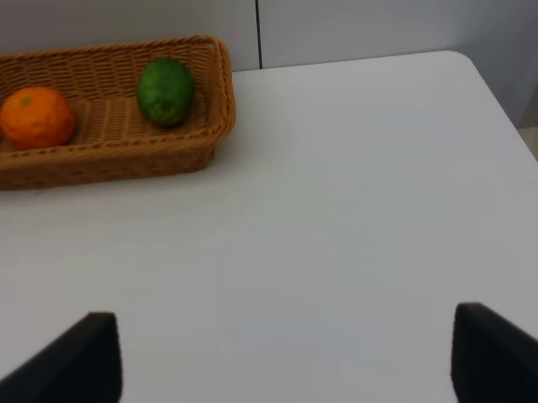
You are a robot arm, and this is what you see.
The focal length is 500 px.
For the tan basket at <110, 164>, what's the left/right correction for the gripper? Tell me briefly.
Should be 15.0 cm to the left.
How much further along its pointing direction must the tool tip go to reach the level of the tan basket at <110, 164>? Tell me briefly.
Approx. 35.4 cm.
